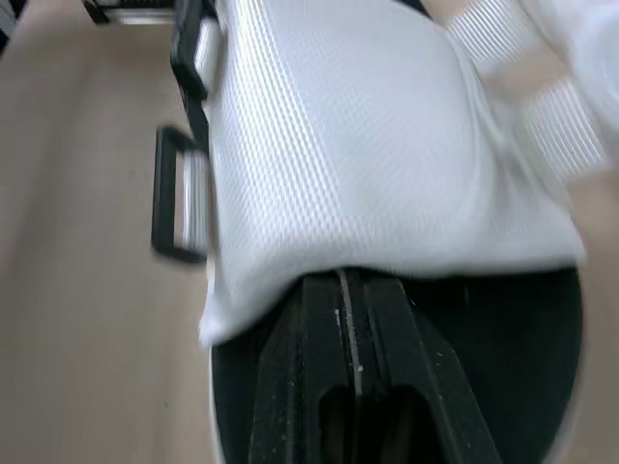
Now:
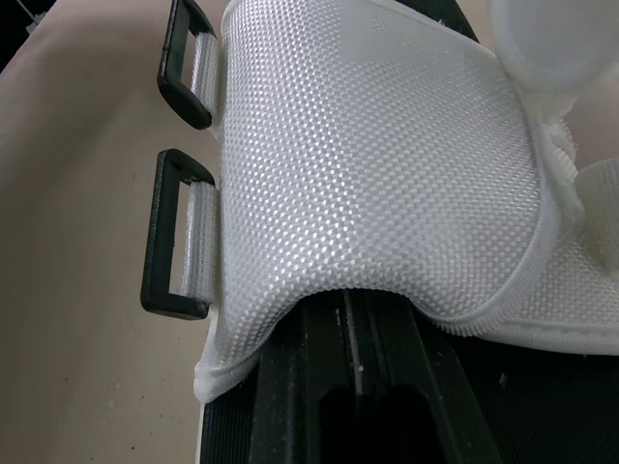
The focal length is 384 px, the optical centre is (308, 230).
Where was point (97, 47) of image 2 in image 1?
[81, 35]
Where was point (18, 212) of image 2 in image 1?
[33, 186]
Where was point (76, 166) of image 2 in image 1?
[78, 144]
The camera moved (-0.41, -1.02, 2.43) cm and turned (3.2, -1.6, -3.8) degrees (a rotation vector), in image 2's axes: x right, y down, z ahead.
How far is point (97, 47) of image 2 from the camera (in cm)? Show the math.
Same point in image 1: (81, 35)
Lens distortion: small
Without the rotation = (81, 35) rotated by (-3.2, 1.6, 3.8) degrees = (113, 50)
Shift in x = 113 − 97 = 16 px
Pixels from centre = 113 − 308 = -195 px
Depth = (focal length × move right − pixels from centre × move ahead) / shift = (384 × (-0.41) − (-195) × 2.43) / 16 = (-157.44 − (-473.85)) / 16 = 316.41 / 16 = 19.8 cm
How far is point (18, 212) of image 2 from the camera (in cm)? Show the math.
Same point in image 1: (33, 186)
Lens distortion: small
Without the rotation = (33, 186) rotated by (-3.2, 1.6, 3.8) degrees = (53, 191)
Shift in x = 53 − 18 = 35 px
Pixels from centre = 53 − 308 = -255 px
Depth = (focal length × move right − pixels from centre × move ahead) / shift = (384 × (-0.41) − (-255) × 2.43) / 35 = (-157.44 − (-619.65)) / 35 = 462.21 / 35 = 13.2 cm
